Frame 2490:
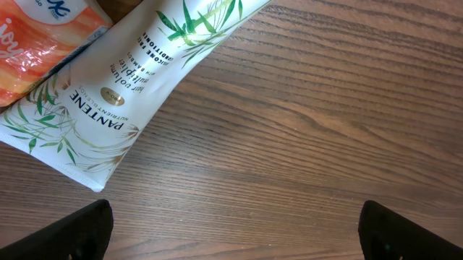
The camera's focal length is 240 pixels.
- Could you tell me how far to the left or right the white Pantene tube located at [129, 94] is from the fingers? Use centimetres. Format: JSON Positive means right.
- {"right_cm": -5.4}
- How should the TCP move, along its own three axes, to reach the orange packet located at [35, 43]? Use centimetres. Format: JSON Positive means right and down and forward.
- {"right_cm": -9.7, "down_cm": -6.0, "forward_cm": 5.2}
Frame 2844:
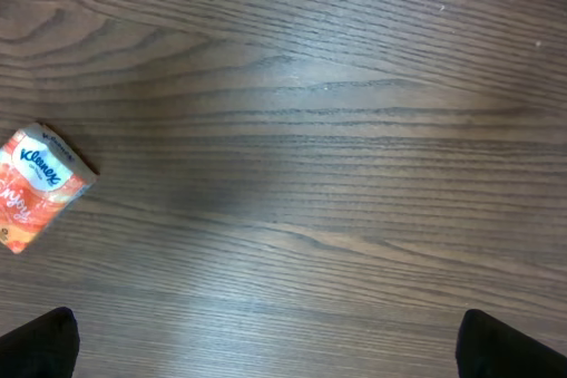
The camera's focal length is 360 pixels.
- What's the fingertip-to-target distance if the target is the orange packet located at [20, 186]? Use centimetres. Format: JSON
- {"answer_cm": 21.1}
